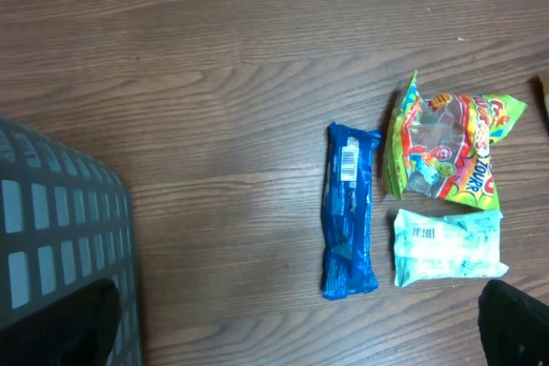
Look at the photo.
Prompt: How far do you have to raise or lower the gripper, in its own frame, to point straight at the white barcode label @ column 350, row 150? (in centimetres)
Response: down: 6.2 centimetres

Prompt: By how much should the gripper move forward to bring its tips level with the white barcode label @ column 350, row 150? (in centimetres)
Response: roughly 26.6 centimetres

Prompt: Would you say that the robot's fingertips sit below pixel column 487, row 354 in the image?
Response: no

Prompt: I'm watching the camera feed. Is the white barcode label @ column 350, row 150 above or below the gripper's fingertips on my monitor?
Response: above

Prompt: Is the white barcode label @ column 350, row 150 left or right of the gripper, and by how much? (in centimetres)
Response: right: 5.9 centimetres

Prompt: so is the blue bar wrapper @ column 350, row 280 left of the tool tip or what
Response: no

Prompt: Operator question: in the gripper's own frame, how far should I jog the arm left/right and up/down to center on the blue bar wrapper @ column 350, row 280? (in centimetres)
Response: right: 5.8 centimetres, then down: 17.8 centimetres

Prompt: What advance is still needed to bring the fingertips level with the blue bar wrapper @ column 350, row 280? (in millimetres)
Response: roughly 199 millimetres

